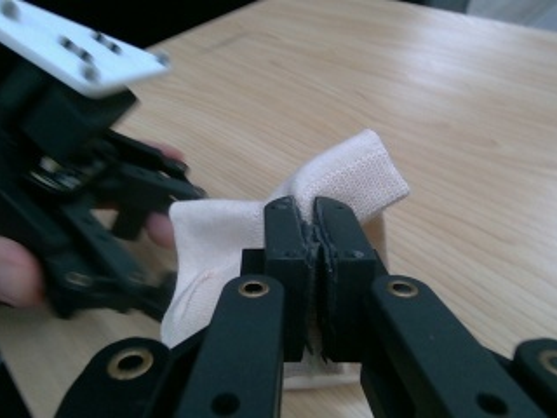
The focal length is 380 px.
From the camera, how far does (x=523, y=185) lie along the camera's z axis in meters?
0.272

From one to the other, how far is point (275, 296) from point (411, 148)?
10.81 inches

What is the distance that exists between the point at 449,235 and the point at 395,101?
0.545 ft

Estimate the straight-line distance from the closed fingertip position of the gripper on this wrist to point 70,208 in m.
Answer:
0.107

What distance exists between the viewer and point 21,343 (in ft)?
0.702

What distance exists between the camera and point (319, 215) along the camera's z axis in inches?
3.85

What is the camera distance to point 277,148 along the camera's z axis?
1.059ft

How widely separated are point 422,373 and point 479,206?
242 mm

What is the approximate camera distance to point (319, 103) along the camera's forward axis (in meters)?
0.369

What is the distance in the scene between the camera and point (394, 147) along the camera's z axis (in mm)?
314

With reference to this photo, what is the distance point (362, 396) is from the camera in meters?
0.180

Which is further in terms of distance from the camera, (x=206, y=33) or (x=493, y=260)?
(x=206, y=33)

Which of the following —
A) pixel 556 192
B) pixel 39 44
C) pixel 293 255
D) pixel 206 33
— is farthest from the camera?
pixel 206 33

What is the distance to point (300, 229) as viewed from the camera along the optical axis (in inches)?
3.60

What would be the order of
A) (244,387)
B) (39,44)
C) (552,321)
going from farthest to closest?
(552,321)
(39,44)
(244,387)

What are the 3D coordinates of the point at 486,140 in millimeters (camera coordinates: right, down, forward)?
(171, -56, 311)

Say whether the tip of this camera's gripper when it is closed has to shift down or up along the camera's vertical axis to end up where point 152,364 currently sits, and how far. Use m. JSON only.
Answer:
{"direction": "down", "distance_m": 0.017}

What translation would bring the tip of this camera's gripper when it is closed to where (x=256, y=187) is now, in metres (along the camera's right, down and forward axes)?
(-0.024, -0.023, 0.180)

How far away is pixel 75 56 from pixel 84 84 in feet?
0.055

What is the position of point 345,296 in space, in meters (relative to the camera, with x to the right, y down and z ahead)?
(0.014, 0.018, 0.077)

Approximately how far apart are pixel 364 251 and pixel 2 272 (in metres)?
0.140

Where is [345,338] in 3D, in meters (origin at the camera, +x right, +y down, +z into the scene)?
(0.014, 0.027, 0.078)

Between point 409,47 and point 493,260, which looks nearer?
point 493,260

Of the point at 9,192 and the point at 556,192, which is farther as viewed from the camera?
the point at 556,192

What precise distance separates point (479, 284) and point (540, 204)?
8.7cm

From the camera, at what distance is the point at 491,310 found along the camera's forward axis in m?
0.208

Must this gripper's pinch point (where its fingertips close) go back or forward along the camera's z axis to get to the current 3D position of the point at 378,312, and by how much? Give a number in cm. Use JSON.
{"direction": "back", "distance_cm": 4.5}
